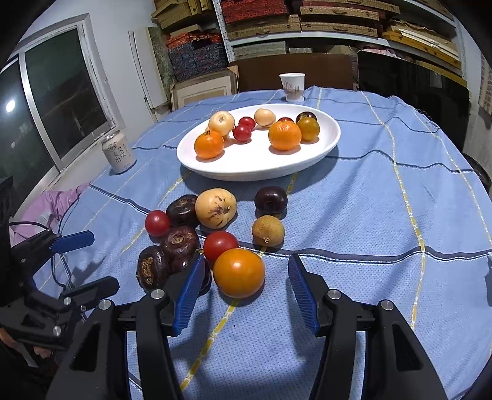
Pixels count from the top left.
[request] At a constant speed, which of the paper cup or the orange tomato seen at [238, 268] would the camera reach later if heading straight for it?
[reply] The paper cup
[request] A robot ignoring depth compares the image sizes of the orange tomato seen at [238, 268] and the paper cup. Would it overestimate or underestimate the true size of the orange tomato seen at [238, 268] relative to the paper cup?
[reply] Overestimate
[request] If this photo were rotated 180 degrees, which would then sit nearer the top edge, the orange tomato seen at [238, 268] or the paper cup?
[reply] The orange tomato
